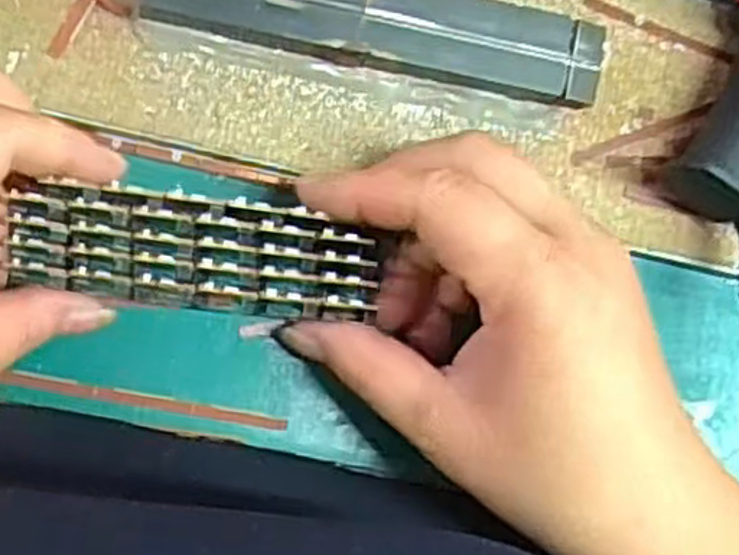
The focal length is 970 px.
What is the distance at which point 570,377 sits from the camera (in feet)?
0.81

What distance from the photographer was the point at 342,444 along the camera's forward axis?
0.31 meters

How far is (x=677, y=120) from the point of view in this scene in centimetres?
33.1

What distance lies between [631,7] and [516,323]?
0.455 feet

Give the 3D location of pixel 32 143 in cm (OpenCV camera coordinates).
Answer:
(-8.7, -3.4, 24.4)

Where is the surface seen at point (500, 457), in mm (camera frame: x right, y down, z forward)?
(33, 46, 256)

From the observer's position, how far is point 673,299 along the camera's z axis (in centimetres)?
34.1

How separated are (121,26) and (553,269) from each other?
0.15 metres

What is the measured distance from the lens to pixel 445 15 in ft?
0.97

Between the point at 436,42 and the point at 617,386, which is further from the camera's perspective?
the point at 436,42

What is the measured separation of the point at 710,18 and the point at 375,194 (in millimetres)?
146

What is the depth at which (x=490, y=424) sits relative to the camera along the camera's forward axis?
0.26m

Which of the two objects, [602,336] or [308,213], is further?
[308,213]

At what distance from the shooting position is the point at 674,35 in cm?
33.3

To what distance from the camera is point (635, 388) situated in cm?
25.6

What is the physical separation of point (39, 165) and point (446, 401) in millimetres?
125

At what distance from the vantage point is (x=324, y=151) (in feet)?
0.99

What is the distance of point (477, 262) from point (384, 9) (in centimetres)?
8.7

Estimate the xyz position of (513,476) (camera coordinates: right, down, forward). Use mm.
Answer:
(36, 51, 256)

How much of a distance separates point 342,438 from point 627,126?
138 mm

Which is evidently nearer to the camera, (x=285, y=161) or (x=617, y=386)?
(x=617, y=386)
